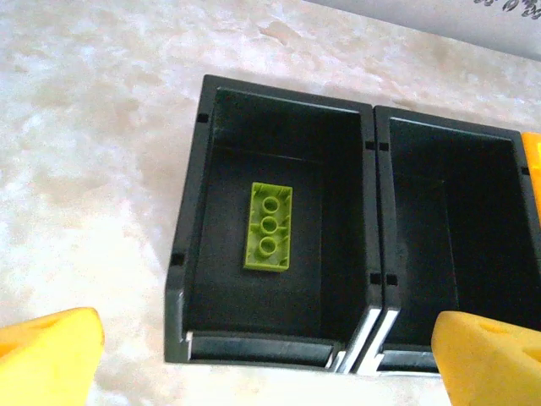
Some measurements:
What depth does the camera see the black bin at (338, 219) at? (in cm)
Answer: 25.9 centimetres.
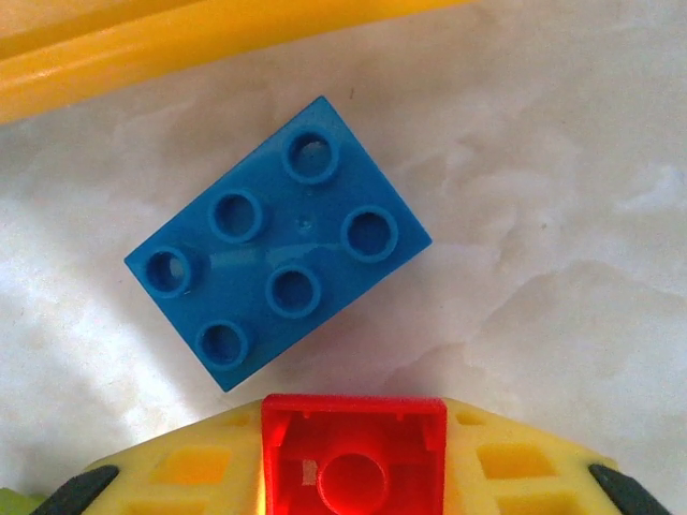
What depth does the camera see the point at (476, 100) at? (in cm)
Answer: 8.7 centimetres.
